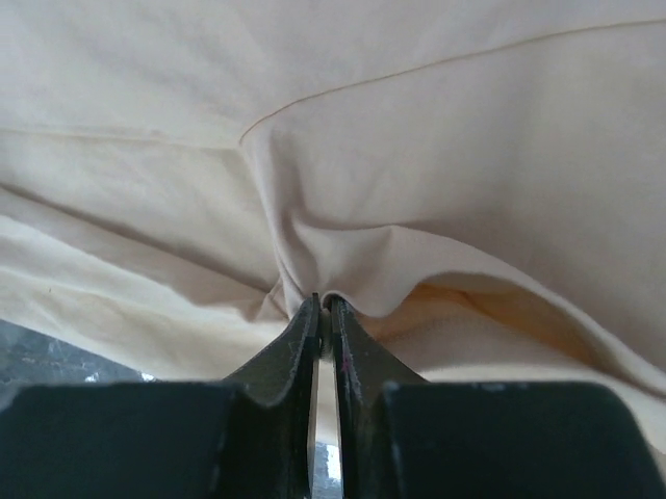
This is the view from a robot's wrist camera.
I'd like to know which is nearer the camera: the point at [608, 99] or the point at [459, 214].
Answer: the point at [608, 99]
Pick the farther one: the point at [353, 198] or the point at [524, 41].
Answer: the point at [353, 198]
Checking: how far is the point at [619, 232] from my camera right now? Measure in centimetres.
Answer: 14.6 cm
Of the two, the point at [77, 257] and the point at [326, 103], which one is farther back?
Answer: the point at [77, 257]
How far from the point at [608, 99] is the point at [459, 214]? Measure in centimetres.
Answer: 6.1 cm
